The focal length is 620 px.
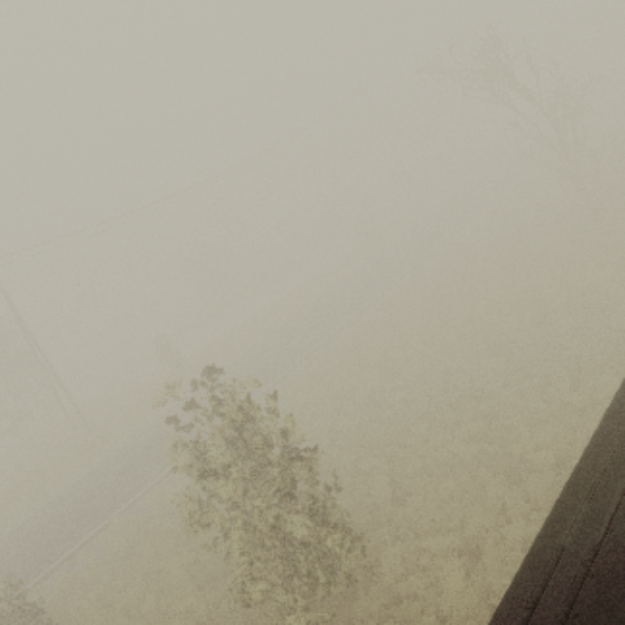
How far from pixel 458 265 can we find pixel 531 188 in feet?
38.1

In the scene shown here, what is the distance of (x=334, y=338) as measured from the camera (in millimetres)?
31819

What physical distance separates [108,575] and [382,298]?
829 inches

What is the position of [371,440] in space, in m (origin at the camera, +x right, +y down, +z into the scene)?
(1.62, 3.91, 19.06)

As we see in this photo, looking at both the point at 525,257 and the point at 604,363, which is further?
the point at 525,257

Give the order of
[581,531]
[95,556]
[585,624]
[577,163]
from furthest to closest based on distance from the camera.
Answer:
[577,163] > [95,556] > [581,531] > [585,624]

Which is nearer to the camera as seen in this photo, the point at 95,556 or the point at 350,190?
the point at 95,556

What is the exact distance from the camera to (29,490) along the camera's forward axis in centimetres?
2922

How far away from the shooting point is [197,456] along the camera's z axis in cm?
1344

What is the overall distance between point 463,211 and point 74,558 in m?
34.9

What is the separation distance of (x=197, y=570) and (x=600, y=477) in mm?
13273

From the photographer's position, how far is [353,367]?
2618 cm

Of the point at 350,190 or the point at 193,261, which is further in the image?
the point at 350,190

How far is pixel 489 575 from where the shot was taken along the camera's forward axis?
1224 centimetres

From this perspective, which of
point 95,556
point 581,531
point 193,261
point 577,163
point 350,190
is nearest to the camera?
point 581,531
